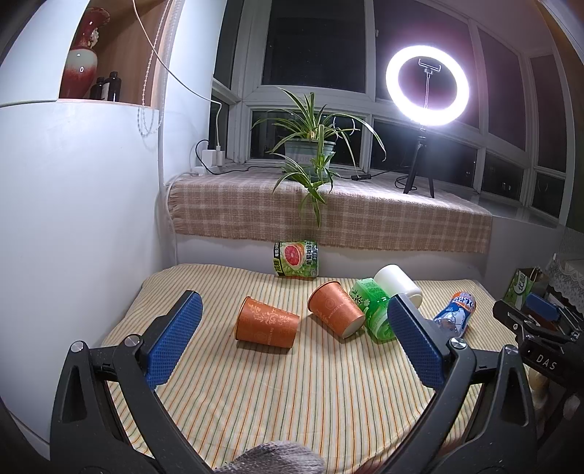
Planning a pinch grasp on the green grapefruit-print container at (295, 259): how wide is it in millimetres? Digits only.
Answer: 95
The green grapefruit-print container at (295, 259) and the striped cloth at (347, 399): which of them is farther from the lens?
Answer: green grapefruit-print container
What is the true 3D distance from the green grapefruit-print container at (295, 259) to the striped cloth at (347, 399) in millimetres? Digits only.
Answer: 304
